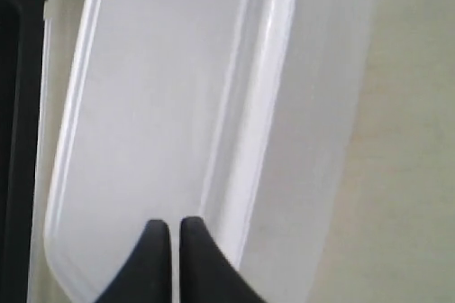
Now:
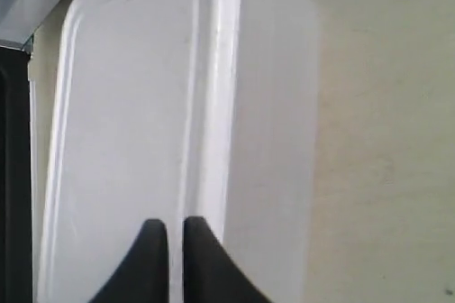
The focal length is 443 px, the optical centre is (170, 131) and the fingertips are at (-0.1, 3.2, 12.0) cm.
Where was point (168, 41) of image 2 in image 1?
out of view
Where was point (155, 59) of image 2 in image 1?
[198, 0]
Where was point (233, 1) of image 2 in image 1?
out of view
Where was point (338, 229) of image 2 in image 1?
[370, 194]
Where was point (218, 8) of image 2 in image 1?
out of view
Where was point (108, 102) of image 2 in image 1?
[139, 43]
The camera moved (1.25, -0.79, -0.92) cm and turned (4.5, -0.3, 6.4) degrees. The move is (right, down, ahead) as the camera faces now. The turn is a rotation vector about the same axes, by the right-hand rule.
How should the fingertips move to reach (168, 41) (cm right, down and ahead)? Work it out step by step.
Same point in image 1: out of view, so can't triangulate
Depth by eye ≈ 17.0 cm
Right of the camera = (x − centre x) × depth ÷ focal length = (168 − 170) × 17.0 ÷ 443 = -0.1 cm
Down from the camera = (y − centre y) × depth ÷ focal length = (41 − 131) × 17.0 ÷ 443 = -3.5 cm
Offset = (right, down, depth) − fingertips = (-0.1, -3.5, 17.0) − (-0.1, 3.2, 12.0) = (0.0, -6.7, 5.0) cm
Would the fingertips close on that exact spot? no
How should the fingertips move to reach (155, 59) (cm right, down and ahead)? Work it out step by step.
Same point in image 1: (198, 0)
Lens distortion: small
With the camera's turn undone = (198, 0) rotated by (-4.5, 0.3, -6.4) degrees = (187, 35)
Disparity in x = 187 − 155 = 32 px
Pixels from centre = 187 − 170 = 17 px
Depth = (focal length × move right − pixels from centre × move ahead) ÷ disparity = (443 × 1.25 − 17 × (-0.92)) ÷ 32 = (553.75 − (-15.64)) ÷ 32 = 569.39 ÷ 32 = 17.8 cm
Right of the camera = (x − centre x) × depth ÷ focal length = (155 − 170) × 17.8 ÷ 443 = -0.6 cm
Down from the camera = (y − centre y) × depth ÷ focal length = (59 − 131) × 17.8 ÷ 443 = -2.9 cm
Offset = (right, down, depth) − fingertips = (-0.6, -2.9, 17.8) − (-0.1, 3.2, 12.0) = (-0.5, -6.1, 5.8) cm
Would the fingertips close on that exact spot? no
